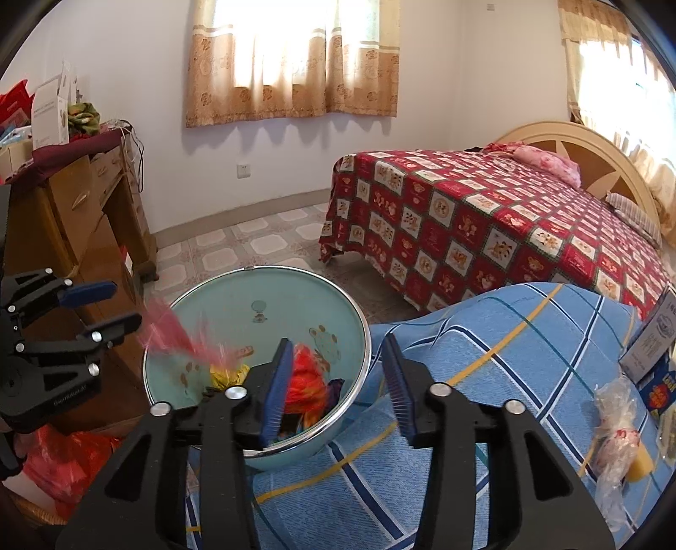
Depth estimate for the pale blue bin near [258, 296], please. Answer in a sentence.
The camera is 0.32 metres from the pale blue bin near [258, 296].
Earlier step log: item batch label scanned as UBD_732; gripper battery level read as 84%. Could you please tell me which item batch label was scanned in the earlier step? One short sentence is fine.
The scanned item batch label was UBD_732.
How far is the blue checked cloth near [489, 361] to the pale blue bin near [258, 296]? Tell me briefly.
roughly 0.27 metres
Has the blue checked cloth near [489, 361] got more than 0.4 metres of space between it and the camera?
No
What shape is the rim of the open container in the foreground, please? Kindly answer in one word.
Round
Which is nearer to the camera, would you say: the spot at pixel [382, 118] or the spot at pixel [378, 298]? Tell me briefly.
The spot at pixel [378, 298], by the look of it.
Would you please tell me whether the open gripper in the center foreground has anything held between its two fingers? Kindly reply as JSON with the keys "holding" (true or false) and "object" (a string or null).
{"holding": false, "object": null}
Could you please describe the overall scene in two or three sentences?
The photo shows a bedroom with pale walls, patterned curtains over bright windows, and a bed with a red patterned cover. In the foreground, black gripper fingers reach over a blue plaid cloth beside a round, pale blue-green container with colorful items inside. A brown wooden piece of furniture piled with boxes and other things stands on the left.
